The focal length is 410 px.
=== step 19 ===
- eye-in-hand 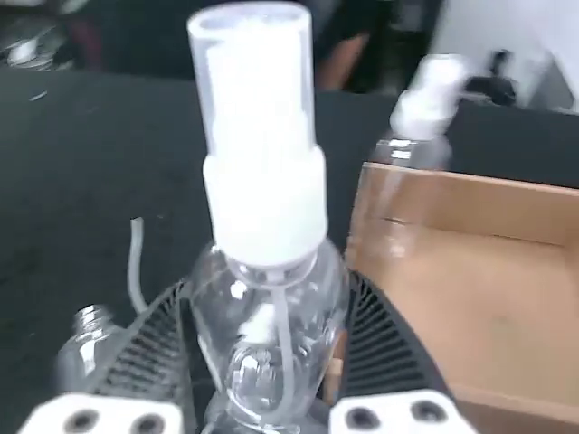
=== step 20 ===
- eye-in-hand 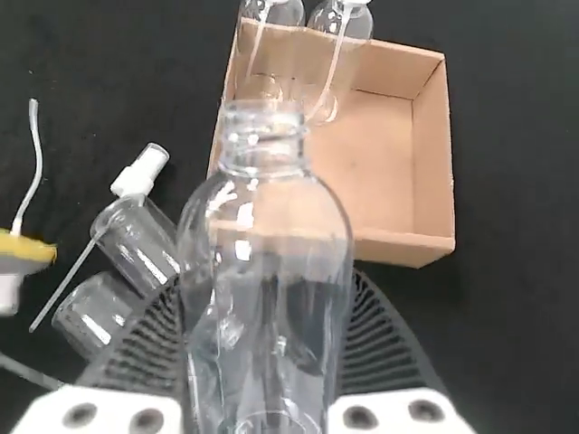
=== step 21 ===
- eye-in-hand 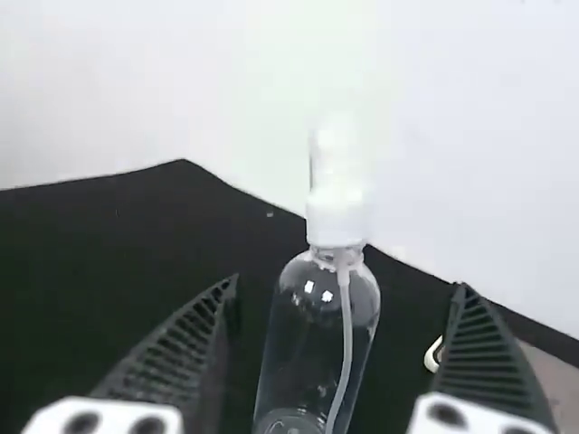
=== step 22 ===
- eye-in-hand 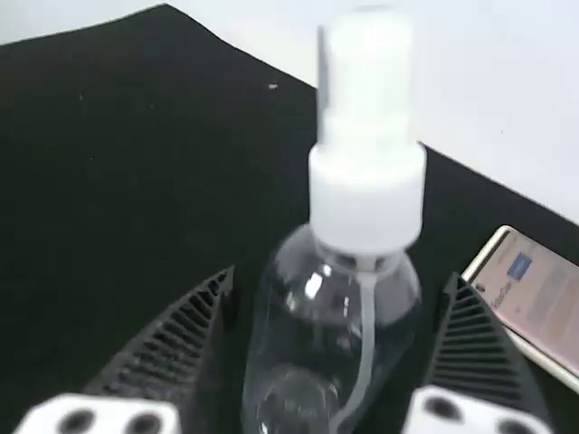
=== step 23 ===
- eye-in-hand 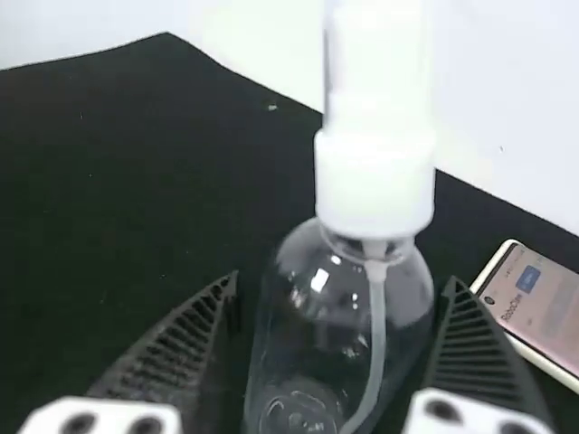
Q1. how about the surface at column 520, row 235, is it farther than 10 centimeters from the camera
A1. Yes

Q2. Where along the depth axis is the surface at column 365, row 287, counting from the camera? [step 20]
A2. Its depth is about 11.4 centimeters.

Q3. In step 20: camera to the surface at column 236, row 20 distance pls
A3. Around 33.1 centimeters.

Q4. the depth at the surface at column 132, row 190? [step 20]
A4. The depth is 27.5 centimeters.

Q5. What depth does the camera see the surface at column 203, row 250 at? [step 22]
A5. That's 21.7 centimeters.

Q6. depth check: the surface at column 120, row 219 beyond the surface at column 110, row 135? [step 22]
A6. No

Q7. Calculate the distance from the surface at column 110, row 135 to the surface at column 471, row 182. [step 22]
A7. Close to 25.4 centimeters.

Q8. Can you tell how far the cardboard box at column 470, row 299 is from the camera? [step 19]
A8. About 25.2 centimeters from the camera.

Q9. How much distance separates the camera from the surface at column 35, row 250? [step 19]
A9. 29.2 centimeters.

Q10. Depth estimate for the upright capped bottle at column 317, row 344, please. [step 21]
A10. Approximately 15.5 centimeters.

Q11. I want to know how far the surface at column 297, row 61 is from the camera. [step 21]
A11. 42.4 centimeters or so.

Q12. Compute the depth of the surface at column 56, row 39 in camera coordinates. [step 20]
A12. 31.0 centimeters from the camera.

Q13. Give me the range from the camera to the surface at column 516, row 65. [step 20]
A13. About 35.6 centimeters.

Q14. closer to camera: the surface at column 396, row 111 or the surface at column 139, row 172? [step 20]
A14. the surface at column 139, row 172

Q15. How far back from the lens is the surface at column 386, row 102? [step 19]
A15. The camera is 36.9 centimeters from the surface at column 386, row 102.

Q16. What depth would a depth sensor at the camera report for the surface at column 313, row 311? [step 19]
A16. The depth is 10.2 centimeters.

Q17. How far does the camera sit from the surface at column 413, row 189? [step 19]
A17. I'd estimate 24.2 centimeters.

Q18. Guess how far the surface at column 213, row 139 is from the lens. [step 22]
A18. 28.7 centimeters or so.

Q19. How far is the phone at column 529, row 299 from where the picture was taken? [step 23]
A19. Roughly 20.7 centimeters from the viewpoint.

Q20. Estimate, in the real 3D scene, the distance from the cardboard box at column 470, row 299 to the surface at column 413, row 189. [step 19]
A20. That's roughly 7.8 centimeters.

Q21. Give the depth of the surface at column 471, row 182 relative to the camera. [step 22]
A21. 29.7 centimeters or so.

